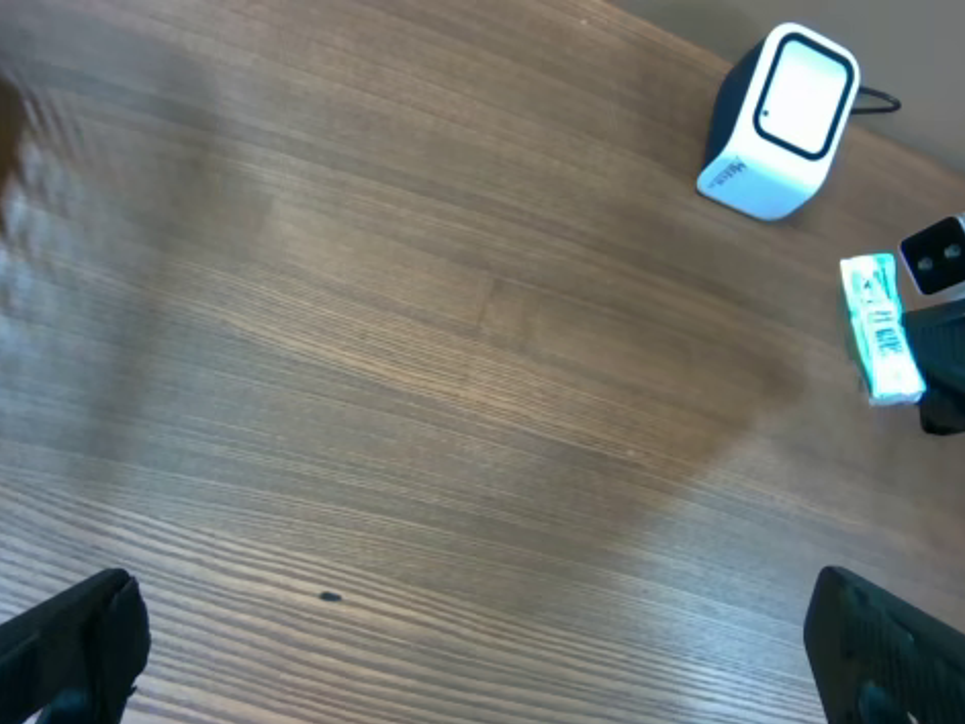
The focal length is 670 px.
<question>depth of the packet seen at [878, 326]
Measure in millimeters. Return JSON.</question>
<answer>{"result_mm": 346}</answer>
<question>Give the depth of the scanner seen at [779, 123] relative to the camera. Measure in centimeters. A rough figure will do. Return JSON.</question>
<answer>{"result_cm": 50}</answer>
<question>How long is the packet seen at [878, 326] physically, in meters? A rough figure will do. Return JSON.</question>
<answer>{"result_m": 0.08}</answer>
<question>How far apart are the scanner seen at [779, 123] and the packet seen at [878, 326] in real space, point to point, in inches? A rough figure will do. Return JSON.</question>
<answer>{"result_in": 9}</answer>
